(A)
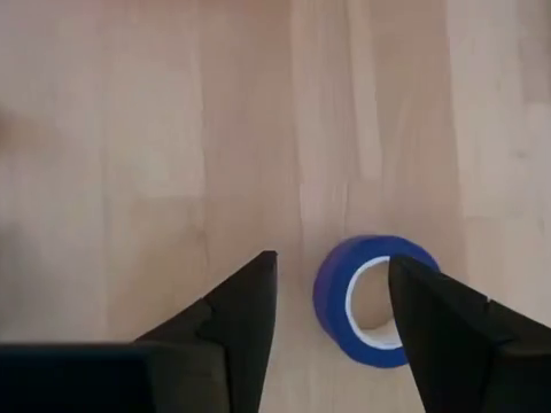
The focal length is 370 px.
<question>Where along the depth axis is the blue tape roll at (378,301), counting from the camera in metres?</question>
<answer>About 0.187 metres</answer>
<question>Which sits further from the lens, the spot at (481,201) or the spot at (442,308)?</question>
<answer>The spot at (481,201)</answer>
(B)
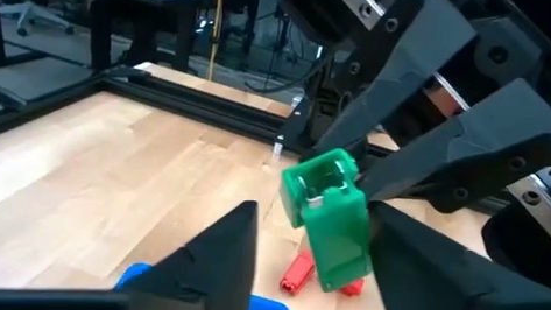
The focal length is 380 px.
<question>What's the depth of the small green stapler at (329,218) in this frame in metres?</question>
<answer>About 0.101 metres</answer>
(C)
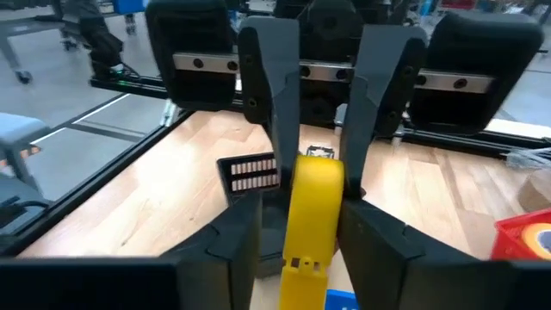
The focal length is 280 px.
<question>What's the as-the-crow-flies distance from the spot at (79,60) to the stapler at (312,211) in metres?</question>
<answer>About 3.847 metres</answer>
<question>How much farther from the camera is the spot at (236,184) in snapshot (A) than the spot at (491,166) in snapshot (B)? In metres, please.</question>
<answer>0.053 metres</answer>
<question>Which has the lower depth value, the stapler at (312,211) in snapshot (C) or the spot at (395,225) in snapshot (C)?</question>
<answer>The spot at (395,225) in snapshot (C)</answer>
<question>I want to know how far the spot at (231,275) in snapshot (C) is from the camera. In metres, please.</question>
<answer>About 0.060 metres</answer>
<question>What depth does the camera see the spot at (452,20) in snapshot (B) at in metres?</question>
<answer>About 0.136 metres</answer>
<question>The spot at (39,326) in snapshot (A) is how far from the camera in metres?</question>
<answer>About 0.168 metres</answer>
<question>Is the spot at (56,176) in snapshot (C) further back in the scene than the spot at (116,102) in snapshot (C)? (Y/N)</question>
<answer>N</answer>
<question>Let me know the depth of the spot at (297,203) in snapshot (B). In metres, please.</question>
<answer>About 0.105 metres</answer>
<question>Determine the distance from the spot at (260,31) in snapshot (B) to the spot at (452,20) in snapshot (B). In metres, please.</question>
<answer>About 3.268 metres</answer>
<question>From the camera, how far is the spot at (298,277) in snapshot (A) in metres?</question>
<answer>About 0.183 metres</answer>
